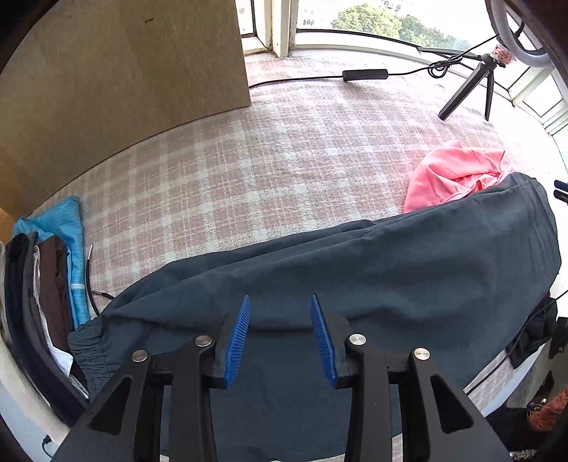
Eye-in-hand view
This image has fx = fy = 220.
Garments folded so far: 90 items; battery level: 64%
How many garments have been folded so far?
90 items have been folded so far.

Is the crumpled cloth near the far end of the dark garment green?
No, it's pink.

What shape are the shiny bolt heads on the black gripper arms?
Round

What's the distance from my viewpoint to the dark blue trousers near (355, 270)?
17.1 cm

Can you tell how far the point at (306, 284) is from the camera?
17.0 cm

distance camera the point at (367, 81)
22.9 cm

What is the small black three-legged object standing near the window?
It is a small tripod.

